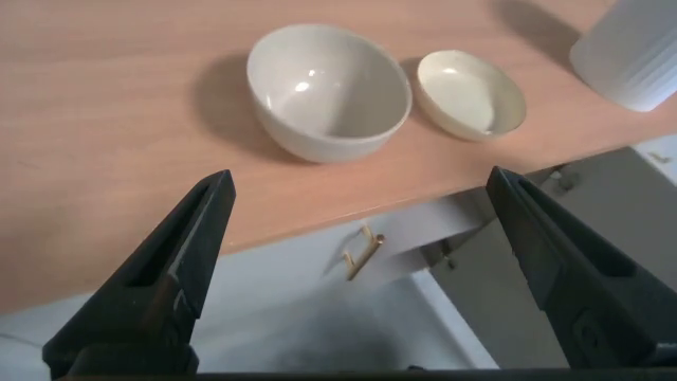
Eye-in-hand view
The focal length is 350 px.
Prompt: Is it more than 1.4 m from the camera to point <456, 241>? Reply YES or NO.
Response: NO

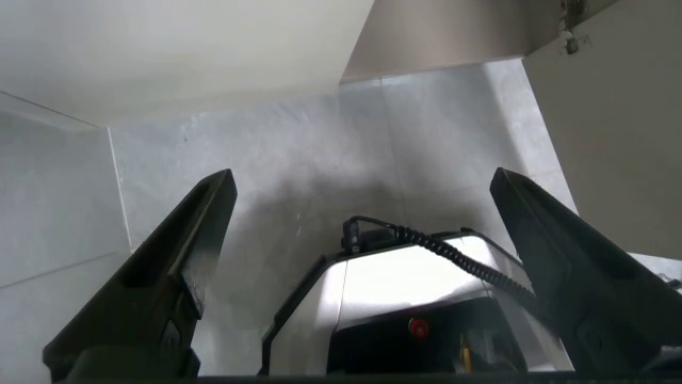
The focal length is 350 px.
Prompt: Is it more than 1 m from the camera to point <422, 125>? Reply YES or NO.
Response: NO

